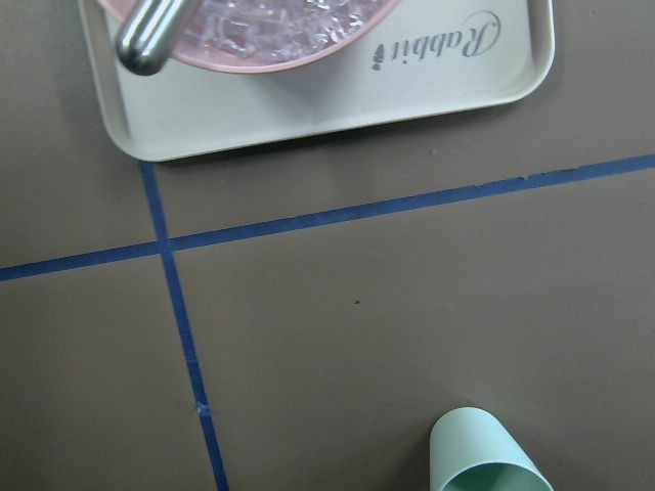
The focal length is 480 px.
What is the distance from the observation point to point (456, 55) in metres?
0.319

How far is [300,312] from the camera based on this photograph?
14.24 inches

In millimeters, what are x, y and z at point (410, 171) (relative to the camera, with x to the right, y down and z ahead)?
(59, -55, 338)

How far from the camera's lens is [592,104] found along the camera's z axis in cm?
32.3

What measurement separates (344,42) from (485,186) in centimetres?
15.9

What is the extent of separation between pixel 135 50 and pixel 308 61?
0.080 m

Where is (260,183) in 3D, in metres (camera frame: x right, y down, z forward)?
(-0.049, -0.047, 0.346)

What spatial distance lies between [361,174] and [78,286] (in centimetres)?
23.4

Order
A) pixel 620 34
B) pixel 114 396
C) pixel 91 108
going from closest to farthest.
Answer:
pixel 620 34, pixel 91 108, pixel 114 396

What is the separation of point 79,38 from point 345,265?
248mm

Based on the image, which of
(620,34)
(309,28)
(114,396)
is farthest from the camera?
(114,396)

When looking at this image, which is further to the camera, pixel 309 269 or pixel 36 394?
pixel 36 394

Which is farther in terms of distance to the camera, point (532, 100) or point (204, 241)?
point (204, 241)

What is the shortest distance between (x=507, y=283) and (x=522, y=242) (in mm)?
32

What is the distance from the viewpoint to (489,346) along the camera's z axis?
0.358 m

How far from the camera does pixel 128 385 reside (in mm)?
381

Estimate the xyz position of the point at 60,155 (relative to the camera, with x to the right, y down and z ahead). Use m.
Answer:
(-0.197, -0.068, 0.350)

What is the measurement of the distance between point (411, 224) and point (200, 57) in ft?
0.593

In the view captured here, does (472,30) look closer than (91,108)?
Yes

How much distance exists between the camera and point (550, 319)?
35.1 centimetres

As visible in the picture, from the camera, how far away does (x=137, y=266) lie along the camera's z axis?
0.363 m

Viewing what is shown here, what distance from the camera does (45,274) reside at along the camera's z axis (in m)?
0.368

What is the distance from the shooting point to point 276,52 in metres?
0.274
